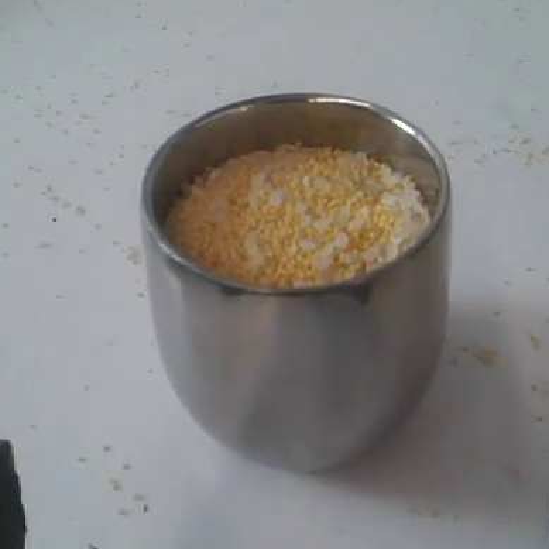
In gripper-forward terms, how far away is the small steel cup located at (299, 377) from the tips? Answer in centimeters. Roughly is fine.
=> Roughly 3 centimeters.
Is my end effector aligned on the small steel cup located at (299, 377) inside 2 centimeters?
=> yes
